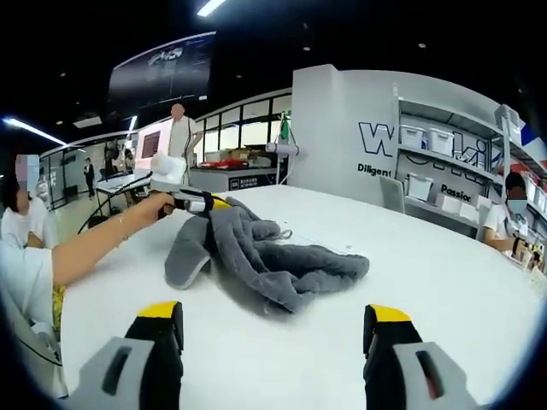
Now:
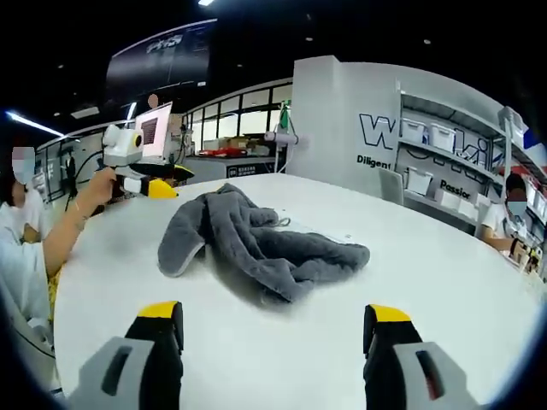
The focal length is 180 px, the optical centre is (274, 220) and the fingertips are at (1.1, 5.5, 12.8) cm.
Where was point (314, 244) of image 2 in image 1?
[315, 257]
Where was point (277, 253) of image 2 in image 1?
[279, 266]
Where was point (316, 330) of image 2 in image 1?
[317, 339]
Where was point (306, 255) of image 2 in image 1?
[307, 268]
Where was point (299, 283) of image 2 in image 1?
[301, 294]
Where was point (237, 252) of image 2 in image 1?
[240, 266]
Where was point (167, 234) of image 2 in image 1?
[173, 248]
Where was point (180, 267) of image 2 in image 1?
[187, 280]
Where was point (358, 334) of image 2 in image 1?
[358, 340]
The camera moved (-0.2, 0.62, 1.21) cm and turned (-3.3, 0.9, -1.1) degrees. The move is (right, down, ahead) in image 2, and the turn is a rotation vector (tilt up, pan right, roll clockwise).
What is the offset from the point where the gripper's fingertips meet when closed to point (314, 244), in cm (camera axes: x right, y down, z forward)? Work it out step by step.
Match in image 1: (315, 257)
Lens distortion: small
Without the rotation = (315, 257) rotated by (3.3, -0.9, 1.1) degrees = (311, 247)
Parallax in x = 311 - 314 = -3 px, too small to triangulate
Estimated depth ≈ 27.5 cm
Right of the camera ≈ 6.4 cm
Down from the camera ≈ 3.7 cm
Offset = (right, down, depth) - fingertips = (6.4, 3.7, 27.5) - (1.1, 5.5, 12.8) = (5.3, -1.8, 14.7) cm
Between the fingers? no
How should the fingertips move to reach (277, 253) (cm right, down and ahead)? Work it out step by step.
Match in image 1: (279, 266)
Lens distortion: small
Without the rotation = (279, 266) rotated by (3.3, -0.9, 1.1) degrees = (275, 255)
Parallax in x = 275 - 277 = -2 px, too small to triangulate
Estimated depth ≈ 28.6 cm
Right of the camera = (x - centre x) · depth / focal length = (277 - 274) · 28.6 / 180 = 0.5 cm
Down from the camera = (y - centre y) · depth / focal length = (253 - 220) · 28.6 / 180 = 5.2 cm
Offset = (right, down, depth) - fingertips = (0.5, 5.2, 28.6) - (1.1, 5.5, 12.8) = (-0.6, -0.3, 15.8) cm
Between the fingers? no
